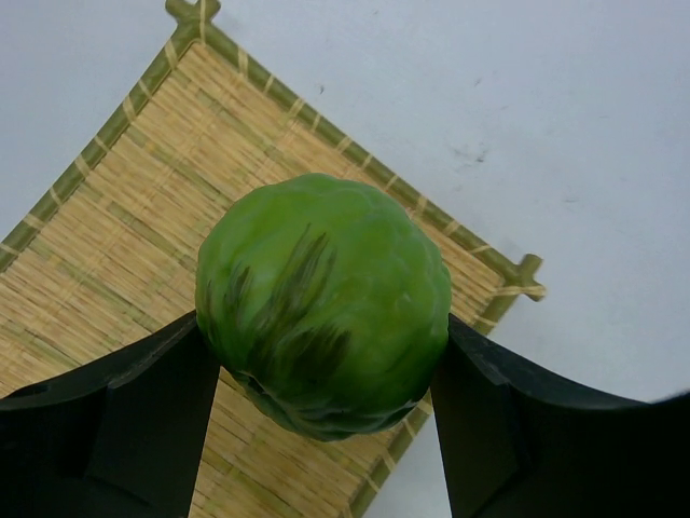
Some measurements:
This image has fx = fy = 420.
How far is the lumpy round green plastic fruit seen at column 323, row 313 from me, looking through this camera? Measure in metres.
roughly 0.095 m
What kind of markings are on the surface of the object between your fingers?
Dark, brownish streaks
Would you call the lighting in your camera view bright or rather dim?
Rather dim
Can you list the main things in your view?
Lumpy green fruit-like object, woven bamboo mat, black gripper fingers, pale surface
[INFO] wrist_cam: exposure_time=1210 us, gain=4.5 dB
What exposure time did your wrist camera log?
The logged exposure time was 1210 us.
